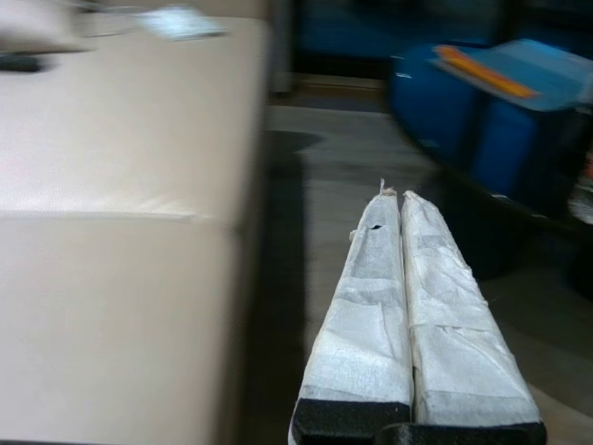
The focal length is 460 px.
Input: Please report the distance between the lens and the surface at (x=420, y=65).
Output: roughly 101.2 cm
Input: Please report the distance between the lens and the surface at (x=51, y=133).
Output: roughly 71.2 cm
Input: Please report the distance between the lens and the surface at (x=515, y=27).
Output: roughly 194.5 cm
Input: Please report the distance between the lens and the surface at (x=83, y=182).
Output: roughly 62.7 cm
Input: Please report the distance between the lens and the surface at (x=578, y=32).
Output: roughly 199.2 cm
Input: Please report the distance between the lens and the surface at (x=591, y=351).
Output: roughly 91.5 cm
